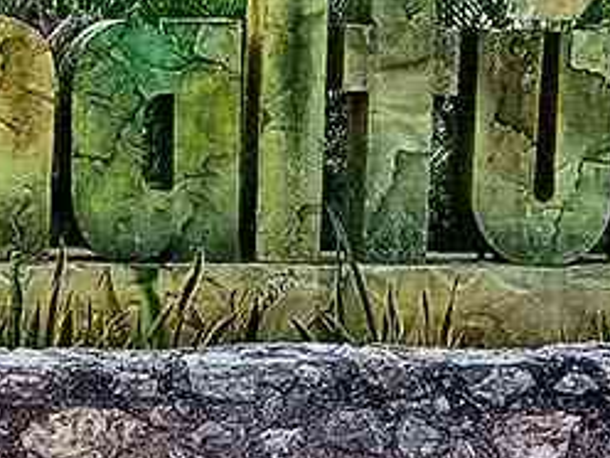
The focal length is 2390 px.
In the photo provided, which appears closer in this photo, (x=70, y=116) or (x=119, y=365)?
(x=119, y=365)

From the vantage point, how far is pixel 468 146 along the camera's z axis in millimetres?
5708

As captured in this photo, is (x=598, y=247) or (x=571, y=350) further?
(x=598, y=247)

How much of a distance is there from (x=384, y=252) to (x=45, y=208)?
0.80 meters

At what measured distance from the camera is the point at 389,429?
15.5 ft

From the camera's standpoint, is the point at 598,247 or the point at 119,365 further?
the point at 598,247

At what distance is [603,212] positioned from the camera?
5.75 m

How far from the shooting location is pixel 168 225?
5.49 m

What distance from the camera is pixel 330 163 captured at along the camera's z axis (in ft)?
20.3

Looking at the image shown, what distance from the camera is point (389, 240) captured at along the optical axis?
18.5ft

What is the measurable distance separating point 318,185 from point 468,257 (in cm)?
45

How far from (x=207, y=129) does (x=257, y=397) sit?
1.04m

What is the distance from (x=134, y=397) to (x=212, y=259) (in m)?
1.00

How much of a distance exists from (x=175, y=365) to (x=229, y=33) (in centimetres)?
113

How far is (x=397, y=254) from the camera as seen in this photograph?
18.5 feet

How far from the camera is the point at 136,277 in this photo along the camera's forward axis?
5401 mm

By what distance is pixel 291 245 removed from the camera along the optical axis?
5.53 m

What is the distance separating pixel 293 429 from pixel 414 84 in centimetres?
124

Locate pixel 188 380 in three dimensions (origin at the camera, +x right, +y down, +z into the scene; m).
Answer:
(-0.22, 0.29, 4.58)

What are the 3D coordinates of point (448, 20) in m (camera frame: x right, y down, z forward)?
(0.36, -0.53, 6.24)

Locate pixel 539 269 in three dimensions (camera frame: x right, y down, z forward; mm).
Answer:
(526, 91, 5674)
